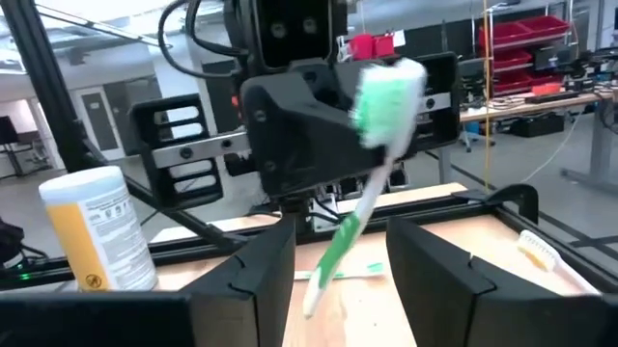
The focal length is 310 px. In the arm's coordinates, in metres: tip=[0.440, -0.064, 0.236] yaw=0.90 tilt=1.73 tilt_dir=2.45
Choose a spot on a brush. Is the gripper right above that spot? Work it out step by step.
Brush: pixel (390, 104)
Where the gripper would land: below the image
Error right in the image ≈ 0.018 m
Error up in the image ≈ -0.019 m, after correcting for the viewing angle (in raw pixels, the point is above the landing spot)
Image right, in the arm's axes = (cos(yaw), sin(yaw)) = (cos(0.90), sin(0.90)) = (0.622, 0.783)
Image up, in the arm's axes = (-sin(yaw), cos(yaw)) = (-0.783, 0.622)
Move = error right × image right + error up × image up = 0.018 × (0.622, 0.783) + (-0.019) × (-0.783, 0.622) = (0.026, 0.002) m
Target = tip + move = (0.440, -0.064) + (0.026, 0.002) = (0.466, -0.062) m
Distance to move = √(0.026² + 0.002²) = 0.026 m
Lined up (within 0.02 m)? 0.026 ≥ 0.02, so no
